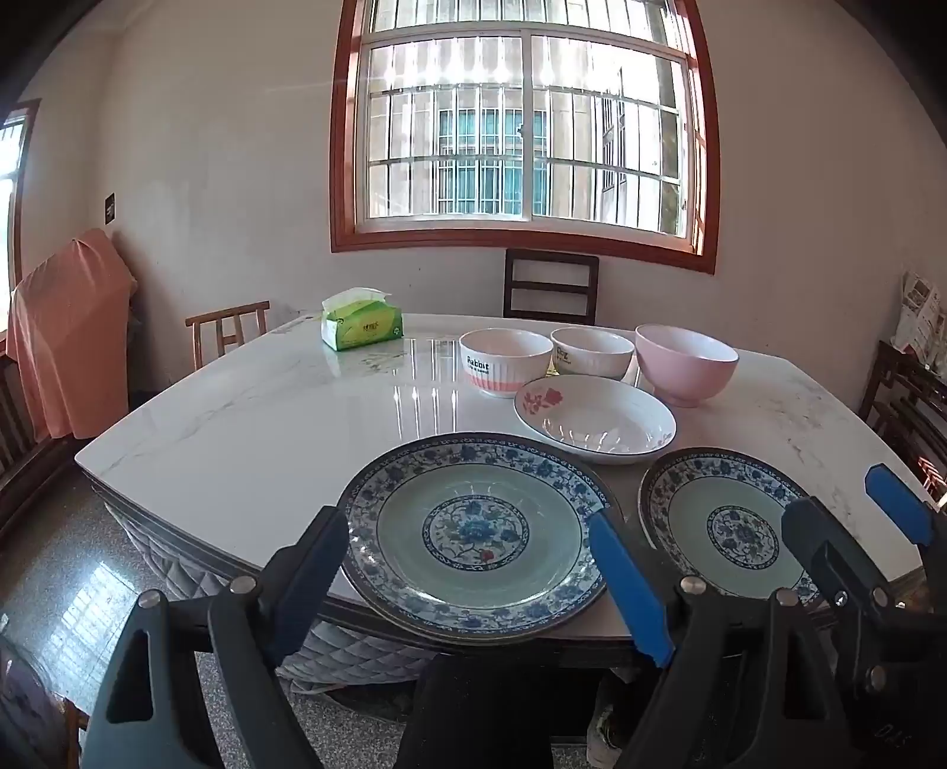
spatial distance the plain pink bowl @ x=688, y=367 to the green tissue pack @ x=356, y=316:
51 cm
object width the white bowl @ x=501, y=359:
10 cm
